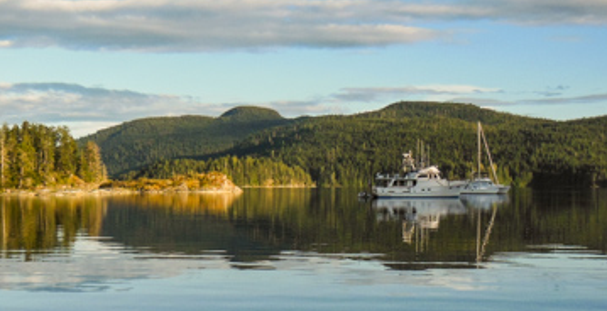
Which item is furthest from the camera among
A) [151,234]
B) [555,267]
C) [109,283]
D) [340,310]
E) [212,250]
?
[151,234]

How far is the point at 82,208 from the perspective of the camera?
77.6 meters

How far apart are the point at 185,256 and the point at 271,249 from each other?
4498 millimetres

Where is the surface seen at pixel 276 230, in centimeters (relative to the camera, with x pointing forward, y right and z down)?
(4330, -170, 472)

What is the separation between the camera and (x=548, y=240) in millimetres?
35537

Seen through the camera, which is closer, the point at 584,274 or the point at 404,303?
the point at 404,303

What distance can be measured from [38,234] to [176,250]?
43.8 feet

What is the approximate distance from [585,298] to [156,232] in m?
29.0

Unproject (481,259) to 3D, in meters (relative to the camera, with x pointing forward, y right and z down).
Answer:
(26.74, 6.81, 4.01)

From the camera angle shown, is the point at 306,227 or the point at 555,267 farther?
the point at 306,227

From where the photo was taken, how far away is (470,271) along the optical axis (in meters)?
23.1

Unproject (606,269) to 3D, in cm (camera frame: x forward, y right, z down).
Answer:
(2390, 1034, 392)

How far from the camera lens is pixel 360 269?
2373cm

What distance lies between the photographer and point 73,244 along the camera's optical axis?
33202mm

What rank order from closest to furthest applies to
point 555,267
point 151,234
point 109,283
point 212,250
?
point 109,283 → point 555,267 → point 212,250 → point 151,234

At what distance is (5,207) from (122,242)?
165 ft

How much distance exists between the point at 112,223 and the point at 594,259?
1327 inches

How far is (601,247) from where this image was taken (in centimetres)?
3195

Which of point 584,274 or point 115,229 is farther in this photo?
point 115,229

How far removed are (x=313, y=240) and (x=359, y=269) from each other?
477 inches

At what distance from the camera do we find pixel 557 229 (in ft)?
146

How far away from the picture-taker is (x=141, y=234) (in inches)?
1588

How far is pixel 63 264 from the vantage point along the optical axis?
82.2 feet
